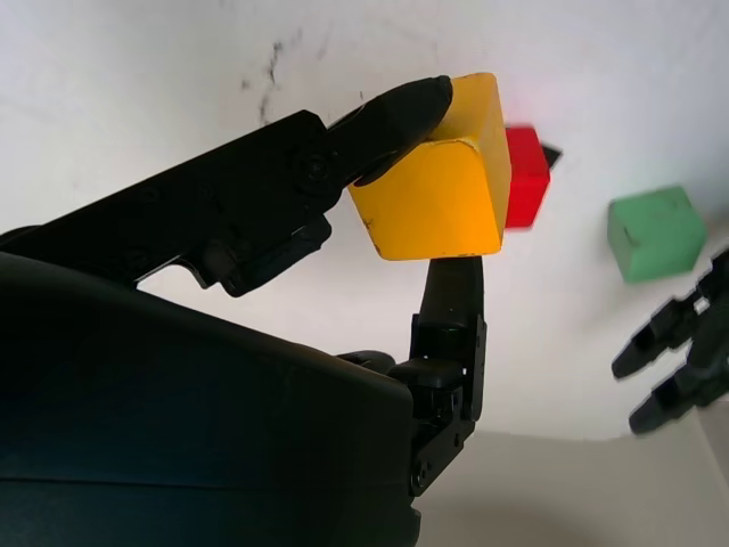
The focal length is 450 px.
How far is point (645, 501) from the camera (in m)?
1.044
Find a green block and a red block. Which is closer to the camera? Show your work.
Green block: at (656, 233), depth ≈ 30.3 cm
Red block: at (530, 170), depth ≈ 24.8 cm
Compare the depths: 24.8 < 30.3
Closer to the camera: red block
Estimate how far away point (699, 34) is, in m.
0.228
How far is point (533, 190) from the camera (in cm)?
25.1
